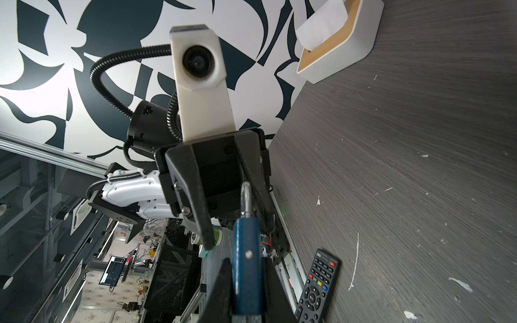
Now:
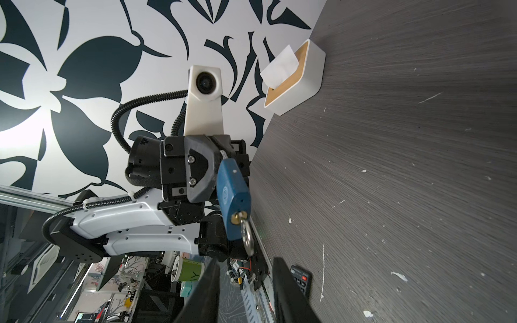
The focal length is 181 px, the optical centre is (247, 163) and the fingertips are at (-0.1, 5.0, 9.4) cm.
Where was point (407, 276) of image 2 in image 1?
[472, 286]
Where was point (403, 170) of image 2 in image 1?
[487, 159]
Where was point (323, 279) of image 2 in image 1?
[354, 269]
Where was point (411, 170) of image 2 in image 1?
[500, 160]
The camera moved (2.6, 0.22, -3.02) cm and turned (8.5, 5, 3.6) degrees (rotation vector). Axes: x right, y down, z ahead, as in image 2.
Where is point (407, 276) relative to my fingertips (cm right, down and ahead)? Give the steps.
Same point in image 1: (472, 286)
Lens distortion: small
With the camera's turn undone = (472, 286) rotated by (-8.5, -5, -3.6) degrees = (464, 299)
Disparity in x = 464 − 407 = 57 px
Pixels from centre = 464 − 247 = 217 px
Depth = (focal length × move right − pixels from centre × move ahead) ÷ disparity = (181 × 2.6 − 217 × (-3.02)) ÷ 57 = (470.6 − (-655.34)) ÷ 57 = 1125.94 ÷ 57 = 19.8 cm
Right of the camera ≈ 17.6 cm
Down from the camera ≈ 11.6 cm
Offset = (right, down, depth) − fingertips = (17.6, 11.6, 19.8) − (-0.1, 5.0, 9.4) = (17.7, 6.6, 10.4) cm
Between the fingers? no
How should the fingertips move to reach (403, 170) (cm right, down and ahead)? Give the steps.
Same point in image 1: (487, 159)
Lens distortion: small
With the camera's turn undone = (487, 159) rotated by (-8.5, -5, -3.6) degrees = (448, 172)
Disparity in x = 448 − 403 = 45 px
Pixels from centre = 448 − 247 = 201 px
Depth = (focal length × move right − pixels from centre × move ahead) ÷ disparity = (181 × 2.6 − 201 × (-3.02)) ÷ 45 = (470.6 − (-607.02)) ÷ 45 = 1077.62 ÷ 45 = 23.9 cm
Right of the camera ≈ 20.7 cm
Down from the camera ≈ 0.8 cm
Offset = (right, down, depth) − fingertips = (20.7, 0.8, 23.9) − (-0.1, 5.0, 9.4) = (20.8, -4.2, 14.5) cm
Between the fingers? no
